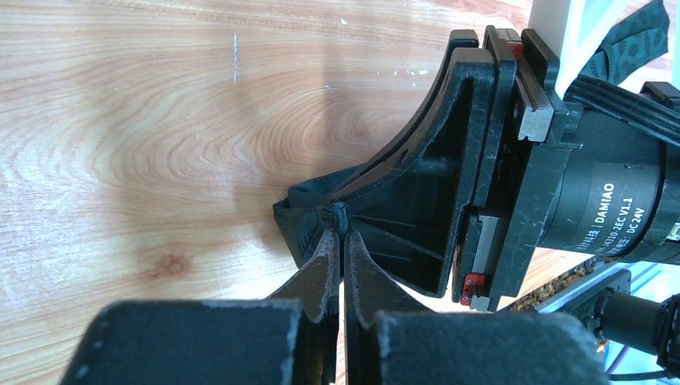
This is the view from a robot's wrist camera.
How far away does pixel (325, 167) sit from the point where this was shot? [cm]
The camera is 20.5 centimeters from pixel (325, 167).
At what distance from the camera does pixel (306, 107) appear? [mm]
I'd estimate 195 millimeters.
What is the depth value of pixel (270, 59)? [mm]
Its depth is about 180 millimeters.
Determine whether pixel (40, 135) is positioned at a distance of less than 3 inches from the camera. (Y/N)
N.
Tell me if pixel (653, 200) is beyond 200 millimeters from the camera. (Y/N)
N.
